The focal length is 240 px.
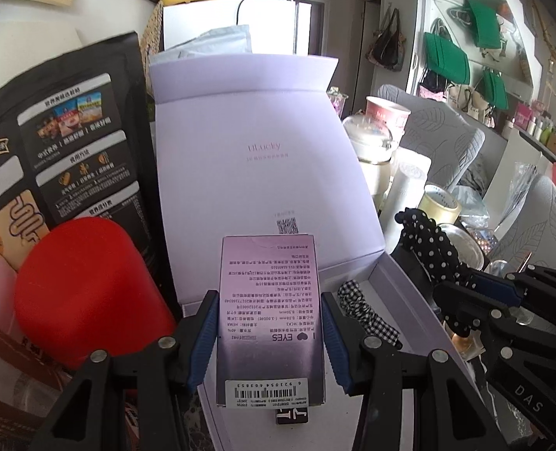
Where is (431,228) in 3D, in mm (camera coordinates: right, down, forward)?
(100, 1, 133)

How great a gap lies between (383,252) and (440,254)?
127mm

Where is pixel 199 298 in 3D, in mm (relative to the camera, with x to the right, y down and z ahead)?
(-65, 61, 187)

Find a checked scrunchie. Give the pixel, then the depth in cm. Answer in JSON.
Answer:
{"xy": [365, 313], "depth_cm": 21.9}

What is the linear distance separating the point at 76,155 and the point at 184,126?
0.119 m

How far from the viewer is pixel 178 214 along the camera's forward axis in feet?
0.650

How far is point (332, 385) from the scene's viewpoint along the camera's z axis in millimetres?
184

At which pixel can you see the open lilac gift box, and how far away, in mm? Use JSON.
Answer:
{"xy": [400, 282], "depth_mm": 228}

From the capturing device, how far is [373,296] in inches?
10.31

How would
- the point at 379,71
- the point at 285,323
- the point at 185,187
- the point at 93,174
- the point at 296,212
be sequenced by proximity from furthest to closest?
1. the point at 379,71
2. the point at 296,212
3. the point at 185,187
4. the point at 93,174
5. the point at 285,323

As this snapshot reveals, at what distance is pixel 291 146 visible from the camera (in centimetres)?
24.5

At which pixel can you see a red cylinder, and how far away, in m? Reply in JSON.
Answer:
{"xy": [86, 294], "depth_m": 0.086}

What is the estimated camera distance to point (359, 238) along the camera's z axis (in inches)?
9.42

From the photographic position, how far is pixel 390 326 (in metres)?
0.210

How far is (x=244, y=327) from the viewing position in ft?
0.334

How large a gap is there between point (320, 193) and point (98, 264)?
20.3 centimetres

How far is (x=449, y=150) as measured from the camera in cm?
46.1

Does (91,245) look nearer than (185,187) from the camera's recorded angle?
Yes

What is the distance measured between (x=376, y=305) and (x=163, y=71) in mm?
351

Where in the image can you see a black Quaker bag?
(47, 158)

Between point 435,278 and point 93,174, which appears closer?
point 435,278
